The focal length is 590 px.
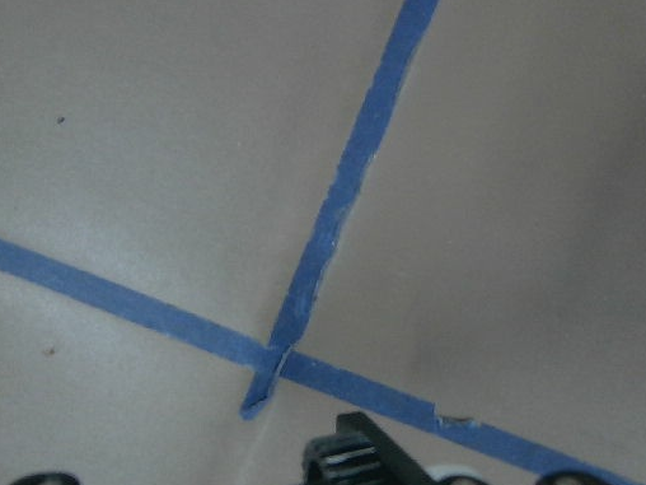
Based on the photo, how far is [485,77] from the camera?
18.7 cm

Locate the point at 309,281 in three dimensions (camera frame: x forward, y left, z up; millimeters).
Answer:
(194, 4, -13)

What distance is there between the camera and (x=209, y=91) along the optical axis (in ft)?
0.61

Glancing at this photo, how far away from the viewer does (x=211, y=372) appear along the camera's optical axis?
198 mm

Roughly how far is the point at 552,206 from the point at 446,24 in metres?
0.07

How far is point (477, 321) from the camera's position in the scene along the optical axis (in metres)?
0.20

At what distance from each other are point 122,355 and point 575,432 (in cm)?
15.3

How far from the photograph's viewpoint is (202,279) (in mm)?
194

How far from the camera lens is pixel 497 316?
0.20 meters

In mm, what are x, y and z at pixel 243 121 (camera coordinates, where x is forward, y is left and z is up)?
(188, 25, 39)

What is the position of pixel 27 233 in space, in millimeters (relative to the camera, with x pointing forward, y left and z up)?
(191, 97, 3)

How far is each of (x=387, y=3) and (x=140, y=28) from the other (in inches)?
3.08

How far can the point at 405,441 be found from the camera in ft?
0.66

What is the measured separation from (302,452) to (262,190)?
3.44 inches

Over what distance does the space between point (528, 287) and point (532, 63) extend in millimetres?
71

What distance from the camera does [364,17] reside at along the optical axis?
0.606 feet

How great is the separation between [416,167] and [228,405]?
100 mm

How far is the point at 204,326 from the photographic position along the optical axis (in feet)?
0.64
